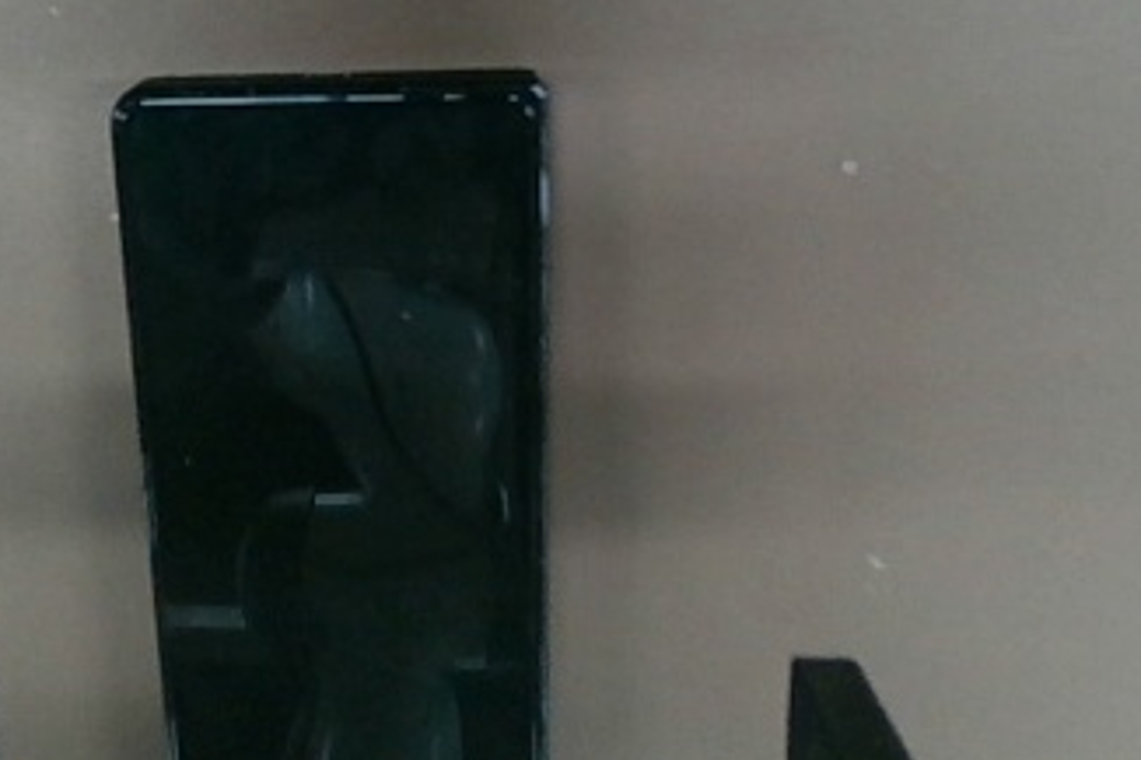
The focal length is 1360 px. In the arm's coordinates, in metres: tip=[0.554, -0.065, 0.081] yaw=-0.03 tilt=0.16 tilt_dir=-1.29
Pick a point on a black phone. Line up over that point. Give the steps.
Black phone: pixel (330, 232)
Where the gripper would land: (403, 439)
Error right in the image ≈ -0.011 m
Error up in the image ≈ 0.038 m
Image right, in the arm's axes = (cos(yaw), sin(yaw)) = (cos(-0.03), sin(-0.03)) = (1.000, -0.030)
Image up, in the arm's axes = (-sin(yaw), cos(yaw)) = (0.030, 1.000)
Move = error right · image right + error up · image up = -0.011 · (1.000, -0.030) + 0.038 · (0.030, 1.000) = (-0.010, 0.038) m
New position = tip + move = (0.554, -0.065) + (-0.010, 0.038) = (0.544, -0.027) m
Length of the move = √((-0.010)² + 0.038²) = 0.039 m
Already lined up (within 0.02 m)? 0.039 ≥ 0.02, so no
